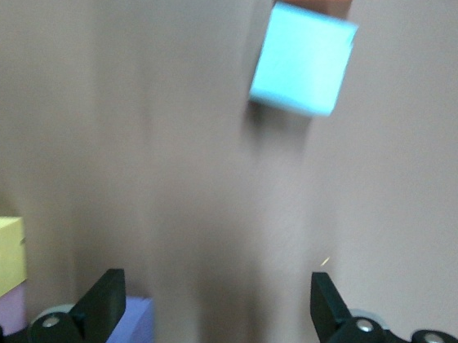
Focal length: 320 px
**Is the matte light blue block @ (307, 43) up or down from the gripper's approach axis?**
It's up.

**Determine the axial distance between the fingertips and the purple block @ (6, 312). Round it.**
12 cm along the approach axis.

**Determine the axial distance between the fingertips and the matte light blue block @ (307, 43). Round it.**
6 cm along the approach axis.

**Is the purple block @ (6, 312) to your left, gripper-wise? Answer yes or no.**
yes

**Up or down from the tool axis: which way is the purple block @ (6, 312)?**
Move down.

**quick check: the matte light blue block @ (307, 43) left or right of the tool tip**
My answer: right.

